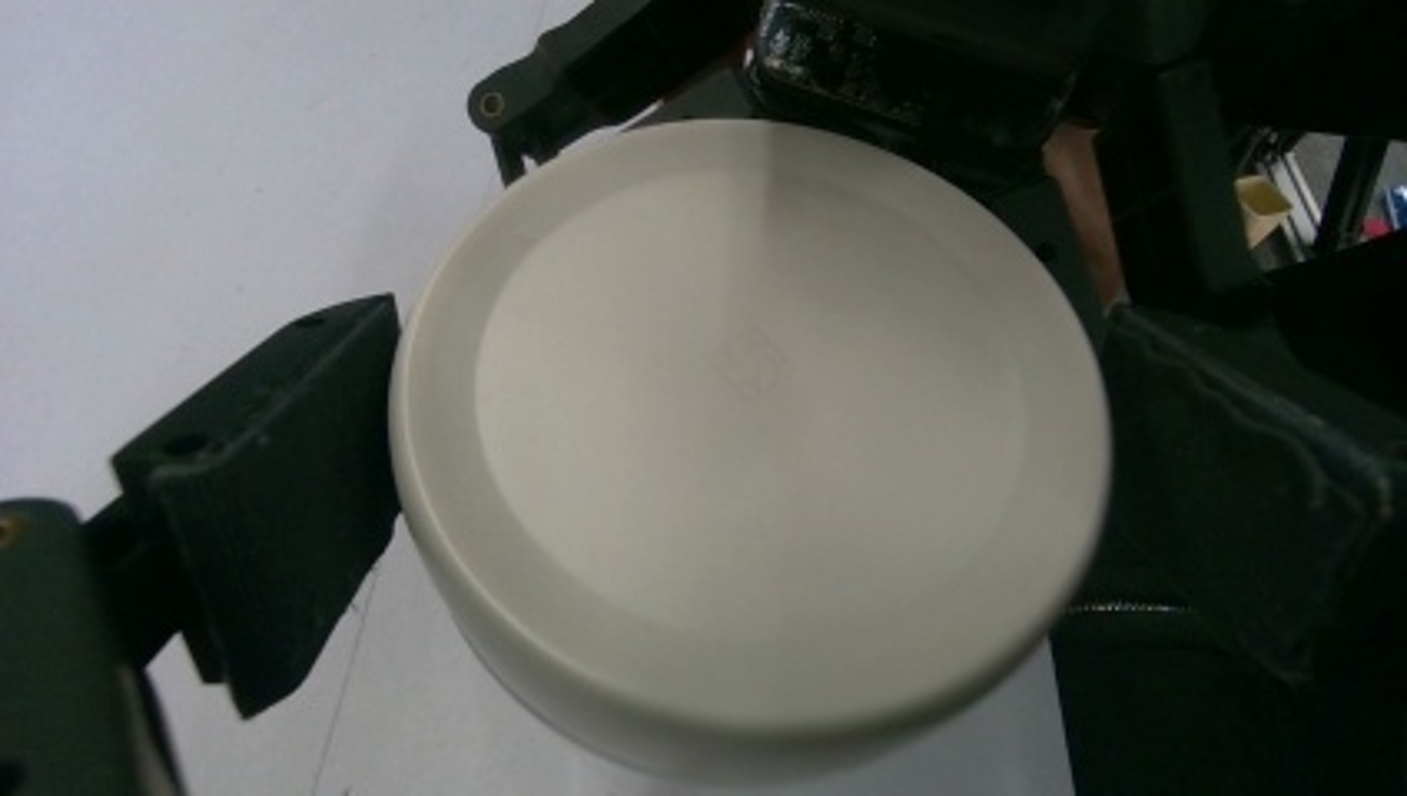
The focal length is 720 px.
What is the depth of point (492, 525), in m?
0.07
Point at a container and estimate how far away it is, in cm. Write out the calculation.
Position in the image: (748, 432)
Opposite edges: (447, 599), (1051, 279)
Size in pixels = √((1051 − 447)² + (599 − 279)²) = 684 px
True size ≈ 7.7 cm
Distance = focal length × true size / size in pixels = 720 × 7.7 / 684 = 8.1 cm
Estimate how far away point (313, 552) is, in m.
0.07
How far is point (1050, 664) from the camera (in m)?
0.21
